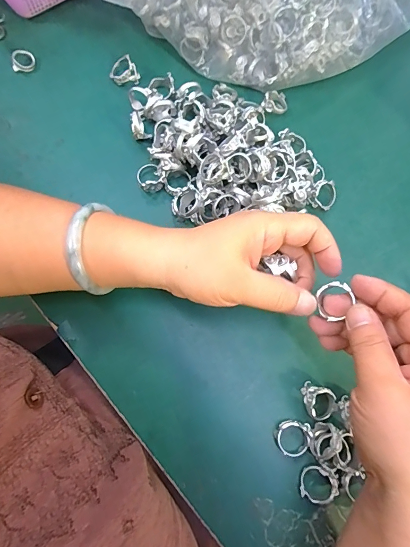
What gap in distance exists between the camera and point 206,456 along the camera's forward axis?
270 mm

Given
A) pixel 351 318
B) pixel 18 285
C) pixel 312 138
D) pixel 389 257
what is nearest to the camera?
pixel 351 318

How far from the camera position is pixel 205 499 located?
26.2cm

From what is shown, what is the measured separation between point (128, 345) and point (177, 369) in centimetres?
4.5

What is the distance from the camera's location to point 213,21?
1.049 feet

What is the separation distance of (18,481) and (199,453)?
0.441 ft

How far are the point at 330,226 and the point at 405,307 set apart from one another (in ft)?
0.445

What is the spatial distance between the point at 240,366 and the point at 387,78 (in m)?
0.328

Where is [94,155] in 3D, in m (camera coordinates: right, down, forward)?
(-0.107, -0.114, 0.333)

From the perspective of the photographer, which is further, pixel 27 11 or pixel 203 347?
pixel 27 11

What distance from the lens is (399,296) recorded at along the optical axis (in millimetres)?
200

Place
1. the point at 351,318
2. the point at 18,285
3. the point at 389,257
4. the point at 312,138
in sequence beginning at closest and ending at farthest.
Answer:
the point at 351,318 < the point at 18,285 < the point at 389,257 < the point at 312,138

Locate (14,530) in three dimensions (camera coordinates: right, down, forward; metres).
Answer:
(-0.090, 0.121, 0.163)

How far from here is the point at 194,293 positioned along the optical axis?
0.224 meters

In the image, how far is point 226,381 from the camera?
0.925 feet

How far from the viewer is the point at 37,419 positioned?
205mm

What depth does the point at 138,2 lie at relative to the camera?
0.325 meters

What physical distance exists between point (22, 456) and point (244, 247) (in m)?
0.172

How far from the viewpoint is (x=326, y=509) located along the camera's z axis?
0.259 meters

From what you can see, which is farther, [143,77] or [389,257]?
[143,77]

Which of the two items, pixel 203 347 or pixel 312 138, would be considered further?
pixel 312 138

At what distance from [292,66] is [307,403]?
309mm

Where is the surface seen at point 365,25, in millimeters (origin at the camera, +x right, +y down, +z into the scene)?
(161, -249, 346)
